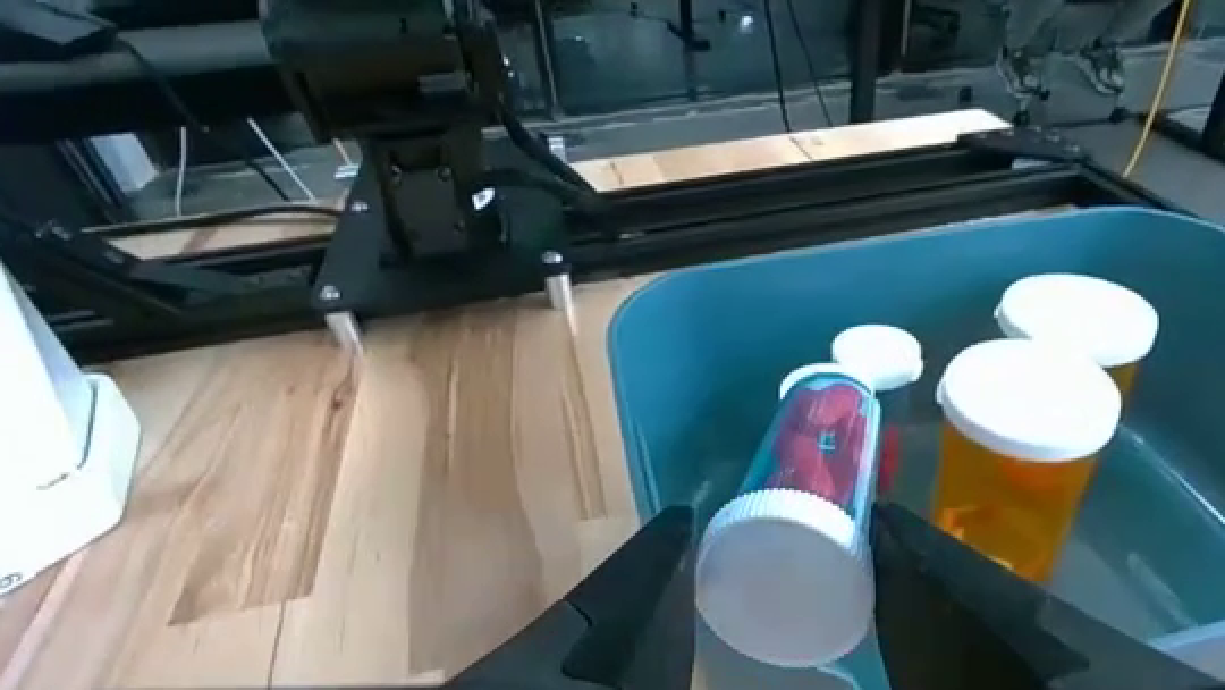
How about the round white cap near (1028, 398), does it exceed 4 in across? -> No
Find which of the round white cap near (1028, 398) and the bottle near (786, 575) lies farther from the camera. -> The round white cap
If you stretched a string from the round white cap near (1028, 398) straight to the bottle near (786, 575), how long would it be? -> Approx. 12.2 cm
